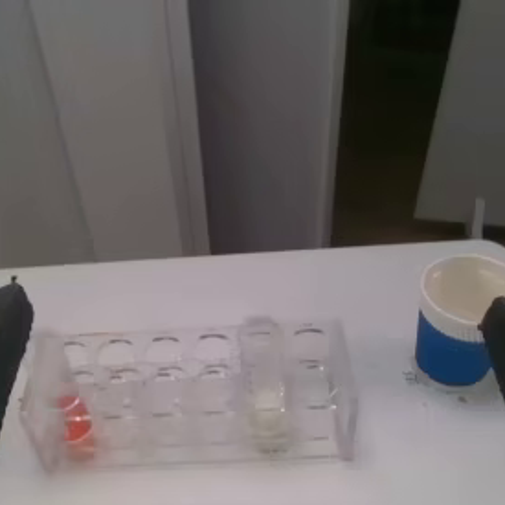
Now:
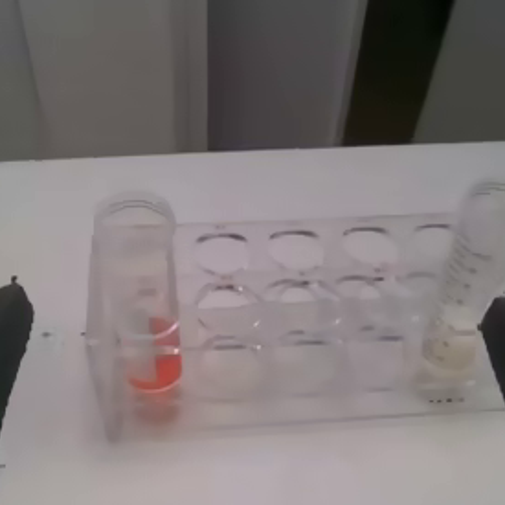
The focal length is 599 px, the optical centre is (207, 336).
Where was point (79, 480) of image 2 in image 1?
[24, 497]
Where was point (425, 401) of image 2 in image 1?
[254, 451]
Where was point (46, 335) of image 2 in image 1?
[19, 401]
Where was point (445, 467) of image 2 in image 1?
[256, 496]
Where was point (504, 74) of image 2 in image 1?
[501, 134]
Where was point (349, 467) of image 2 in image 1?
[193, 494]
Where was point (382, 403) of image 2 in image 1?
[225, 452]
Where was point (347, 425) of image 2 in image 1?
[199, 466]
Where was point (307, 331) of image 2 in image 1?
[176, 403]
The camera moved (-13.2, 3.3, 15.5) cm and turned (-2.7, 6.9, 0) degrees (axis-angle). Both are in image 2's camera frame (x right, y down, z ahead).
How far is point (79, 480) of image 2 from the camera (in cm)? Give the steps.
In image 1: (24, 497)
Lens distortion: small
With the camera's turn undone = (24, 497) rotated by (2.7, -6.9, 0) degrees = (-56, 474)
Disparity in x = -56 - 79 = -135 px
Pixels from centre = -56 - 207 = -263 px
Depth = (focal length * move right - pixels from centre * move ahead) / disparity = (599 * (-13.2) - (-263) * 15.5) / (-135) = (-7906.8 - (-4076.5)) / (-135) = -3830.3 / (-135) = 28.4 cm
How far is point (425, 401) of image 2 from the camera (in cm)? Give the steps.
In image 1: (254, 451)
Lens distortion: small
With the camera's turn undone = (254, 451) rotated by (2.7, -6.9, 0) degrees = (182, 422)
Disparity in x = 182 - 425 = -243 px
Pixels from centre = 182 - 207 = -25 px
Depth = (focal length * move right - pixels from centre * move ahead) / disparity = (599 * (-13.2) - (-25) * 15.5) / (-243) = (-7906.8 - (-387.5)) / (-243) = -7519.3 / (-243) = 30.9 cm
